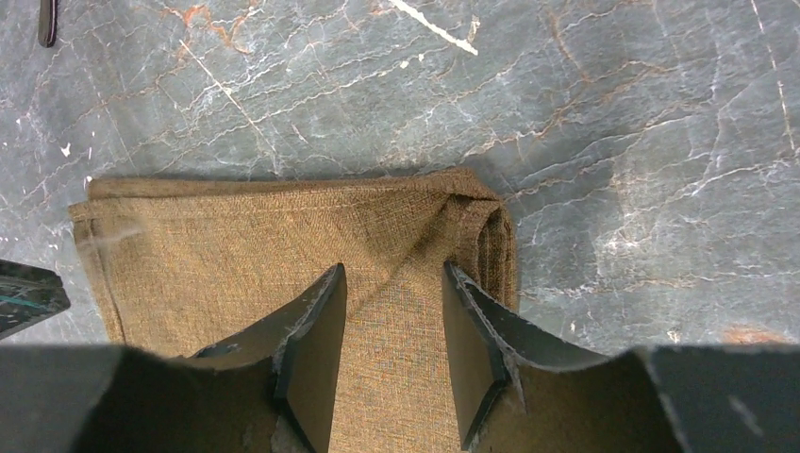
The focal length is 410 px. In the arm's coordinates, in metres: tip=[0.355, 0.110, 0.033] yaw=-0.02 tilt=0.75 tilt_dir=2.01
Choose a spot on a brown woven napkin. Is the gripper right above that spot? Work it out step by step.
Brown woven napkin: pixel (204, 252)
Spot straight below the gripper: (415, 256)
Error right in the image ≈ -0.116 m
Error up in the image ≈ -0.010 m
Image right, in the arm's axes = (cos(yaw), sin(yaw)) = (cos(-0.02), sin(-0.02)) = (1.000, -0.020)
Image up, in the arm's axes = (-sin(yaw), cos(yaw)) = (0.020, 1.000)
Move = error right * image right + error up * image up = -0.116 * (1.000, -0.020) + (-0.010) * (0.020, 1.000) = (-0.116, -0.008) m
Goal = tip + move = (0.355, 0.110) + (-0.116, -0.008) = (0.239, 0.102) m
Distance to move = sqrt((-0.116)^2 + (-0.008)^2) = 0.116 m
Lined up (within 0.02 m)? 0.116 >= 0.02, so no
